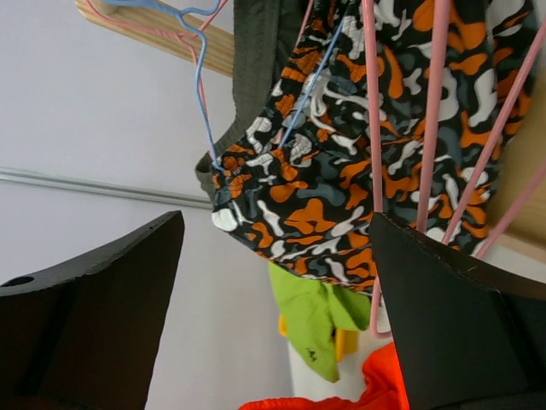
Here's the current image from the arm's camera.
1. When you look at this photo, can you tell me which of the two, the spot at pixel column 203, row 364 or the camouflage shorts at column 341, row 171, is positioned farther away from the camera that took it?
spot at pixel column 203, row 364
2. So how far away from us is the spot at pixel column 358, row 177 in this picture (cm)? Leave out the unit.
37.8
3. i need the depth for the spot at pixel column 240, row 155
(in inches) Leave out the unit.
14.1
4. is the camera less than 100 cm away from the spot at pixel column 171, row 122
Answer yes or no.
yes
